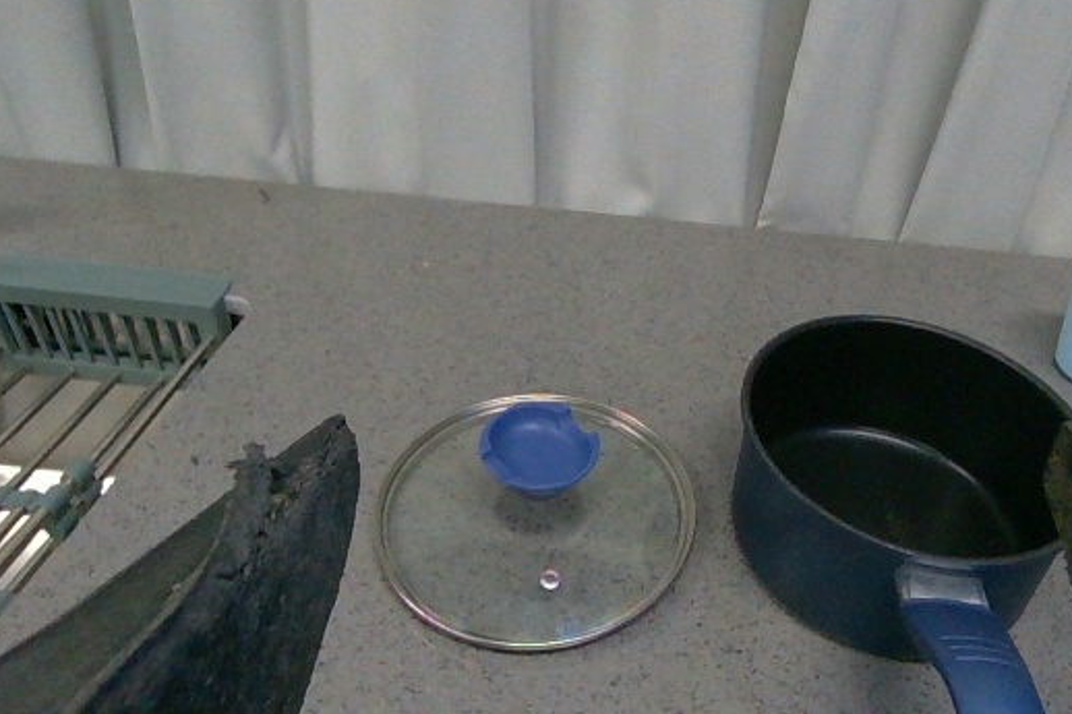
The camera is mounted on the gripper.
What depth would a depth sensor at the camera report for the pot @ (890, 506)?
(A) 10.7 centimetres
(B) 95.0 centimetres
(C) 45.9 centimetres
(D) 22.2 centimetres
Answer: C
Is the lid @ (503, 568)'s width under 30 centimetres?
(A) No
(B) Yes
Answer: B
At what distance from the camera does the lid @ (503, 568) appear?
(A) 41.4 centimetres
(B) 5.7 centimetres
(C) 11.0 centimetres
(D) 21.3 centimetres
Answer: A
